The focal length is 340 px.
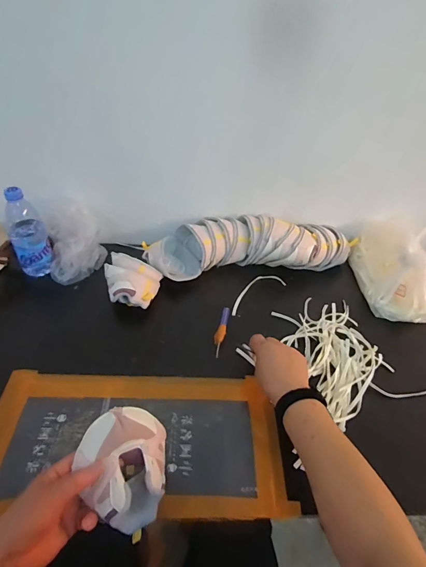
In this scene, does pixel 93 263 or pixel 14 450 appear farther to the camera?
pixel 93 263

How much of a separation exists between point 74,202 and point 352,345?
64.5 centimetres

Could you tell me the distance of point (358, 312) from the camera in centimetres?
73.5

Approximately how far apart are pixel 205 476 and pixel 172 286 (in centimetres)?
36.8

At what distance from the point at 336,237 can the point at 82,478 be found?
693 mm

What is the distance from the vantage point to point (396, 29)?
25.23 inches

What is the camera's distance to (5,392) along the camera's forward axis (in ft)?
1.80

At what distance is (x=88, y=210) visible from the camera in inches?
29.53

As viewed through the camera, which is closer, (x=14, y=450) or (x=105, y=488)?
(x=105, y=488)

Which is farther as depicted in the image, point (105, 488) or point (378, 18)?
point (378, 18)

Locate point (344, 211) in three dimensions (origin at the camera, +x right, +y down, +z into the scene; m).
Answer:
(0.330, -0.182, 0.856)

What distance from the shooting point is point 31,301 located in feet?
2.46

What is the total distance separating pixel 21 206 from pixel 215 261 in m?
0.41

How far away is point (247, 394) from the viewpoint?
1.868 feet

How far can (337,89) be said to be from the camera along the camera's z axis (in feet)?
2.32

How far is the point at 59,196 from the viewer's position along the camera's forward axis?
751 millimetres

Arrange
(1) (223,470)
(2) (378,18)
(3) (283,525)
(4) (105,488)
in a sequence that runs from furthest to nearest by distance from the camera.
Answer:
(3) (283,525) > (2) (378,18) > (1) (223,470) > (4) (105,488)

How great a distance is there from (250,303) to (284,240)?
0.531 feet

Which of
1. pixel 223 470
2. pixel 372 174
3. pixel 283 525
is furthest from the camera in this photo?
pixel 283 525

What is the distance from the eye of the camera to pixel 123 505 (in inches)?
15.09

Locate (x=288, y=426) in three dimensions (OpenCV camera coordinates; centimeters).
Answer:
(9.9, 18.6, 44.3)

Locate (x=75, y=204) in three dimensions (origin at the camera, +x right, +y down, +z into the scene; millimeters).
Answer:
(-300, -172, 742)

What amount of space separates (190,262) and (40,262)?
0.33 meters
